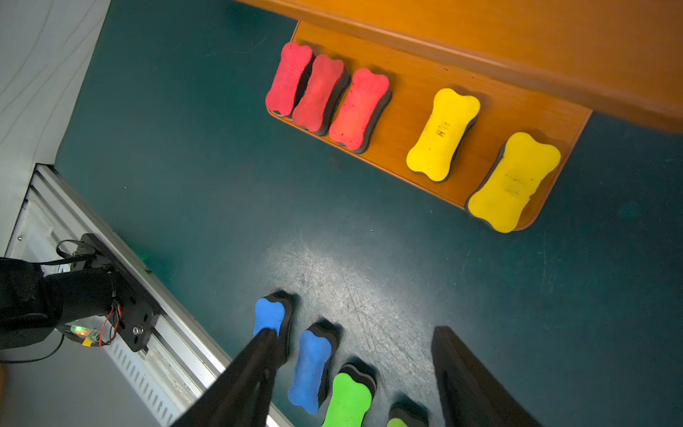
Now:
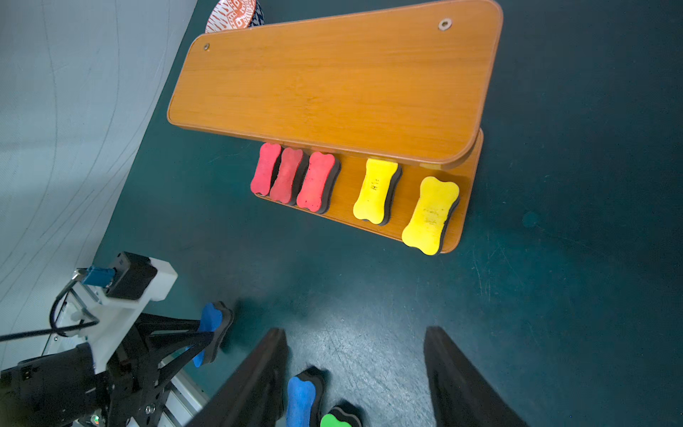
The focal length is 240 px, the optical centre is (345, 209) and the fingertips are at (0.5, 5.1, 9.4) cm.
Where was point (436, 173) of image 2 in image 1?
[530, 130]
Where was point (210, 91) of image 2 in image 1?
out of view
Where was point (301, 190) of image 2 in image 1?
[336, 118]
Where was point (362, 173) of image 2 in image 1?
[424, 111]
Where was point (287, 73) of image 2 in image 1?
out of view
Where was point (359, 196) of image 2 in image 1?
[418, 142]
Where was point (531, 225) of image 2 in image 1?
[629, 217]
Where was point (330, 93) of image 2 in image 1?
out of view
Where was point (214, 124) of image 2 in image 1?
out of view
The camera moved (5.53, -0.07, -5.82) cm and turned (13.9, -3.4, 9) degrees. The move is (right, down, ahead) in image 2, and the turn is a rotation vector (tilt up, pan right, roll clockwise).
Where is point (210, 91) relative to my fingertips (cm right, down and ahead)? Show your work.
In image 1: out of view, so can't triangulate
Depth ≈ 23.1 cm
Right of the camera ≈ -13.1 cm
Down from the camera ≈ -10.6 cm
Offset = (right, down, depth) - fingertips = (-13.1, -10.6, 23.1) - (0.5, 5.1, 9.4) = (-13.6, -15.7, 13.7) cm
Would closing now pinch that exact spot? no
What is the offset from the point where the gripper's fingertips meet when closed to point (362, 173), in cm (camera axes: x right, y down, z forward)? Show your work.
In image 1: (424, 111)
Lens distortion: small
Corrected for the turn = (424, 111) rotated by (-13.9, 3.4, -9) degrees = (423, 161)
Disparity in x = 423 - 362 = 61 px
Pixels from centre = 423 - 345 = 78 px
Depth = (focal length * move right - pixels from centre * move ahead) / disparity = (240 * 5.53 - 78 * (-5.82)) / 61 = (1327.2 - (-453.96)) / 61 = 1781.16 / 61 = 29.2 cm
Right of the camera ≈ 2.0 cm
Down from the camera ≈ -4.1 cm
Offset = (right, down, depth) - fingertips = (2.0, -4.1, 29.2) - (0.5, 5.1, 9.4) = (1.5, -9.2, 19.8) cm
Would closing now pinch that exact spot? no
